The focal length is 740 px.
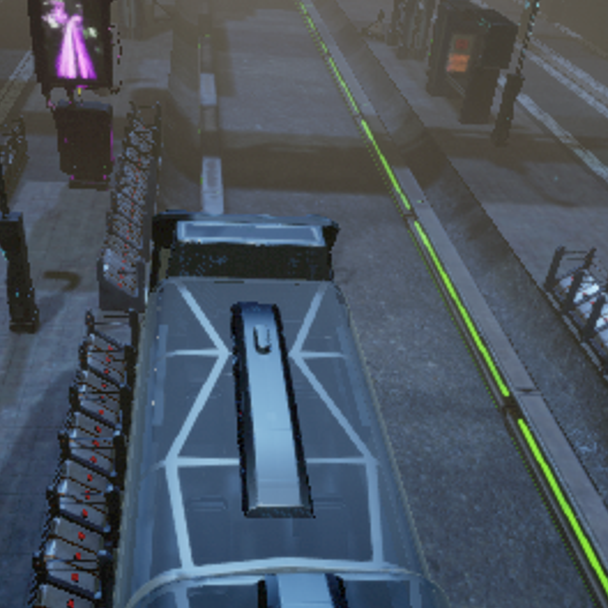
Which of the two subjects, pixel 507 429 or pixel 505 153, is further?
pixel 505 153

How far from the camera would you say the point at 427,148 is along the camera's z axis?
29.2m

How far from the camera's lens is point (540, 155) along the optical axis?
28596 millimetres

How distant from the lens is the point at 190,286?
9.83 meters

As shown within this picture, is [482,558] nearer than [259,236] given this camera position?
No

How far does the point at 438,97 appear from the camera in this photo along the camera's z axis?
3380cm

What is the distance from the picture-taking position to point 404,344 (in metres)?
18.6

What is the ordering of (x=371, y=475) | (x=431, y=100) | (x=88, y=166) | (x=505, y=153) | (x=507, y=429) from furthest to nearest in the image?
1. (x=431, y=100)
2. (x=505, y=153)
3. (x=88, y=166)
4. (x=507, y=429)
5. (x=371, y=475)

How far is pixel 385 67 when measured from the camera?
3727 cm

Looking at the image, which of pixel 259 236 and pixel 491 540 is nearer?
pixel 259 236

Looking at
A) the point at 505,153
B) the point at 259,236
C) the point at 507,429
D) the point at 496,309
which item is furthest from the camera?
the point at 505,153

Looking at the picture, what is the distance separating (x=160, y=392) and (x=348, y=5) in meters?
46.0

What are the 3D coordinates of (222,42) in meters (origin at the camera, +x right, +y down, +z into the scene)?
(-4.52, -13.98, 42.94)

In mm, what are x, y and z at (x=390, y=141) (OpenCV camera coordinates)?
(3282, -5977, 29381)

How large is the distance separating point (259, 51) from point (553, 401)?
30.8 metres

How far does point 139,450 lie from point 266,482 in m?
2.21

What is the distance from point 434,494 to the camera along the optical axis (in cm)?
1410

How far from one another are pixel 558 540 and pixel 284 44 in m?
36.2

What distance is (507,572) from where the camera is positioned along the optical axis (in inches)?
495

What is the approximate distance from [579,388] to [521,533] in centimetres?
456

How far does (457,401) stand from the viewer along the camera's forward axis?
16767mm

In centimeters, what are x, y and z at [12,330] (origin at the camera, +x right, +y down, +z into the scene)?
(-609, 63, 1541)

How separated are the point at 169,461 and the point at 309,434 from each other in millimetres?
2610
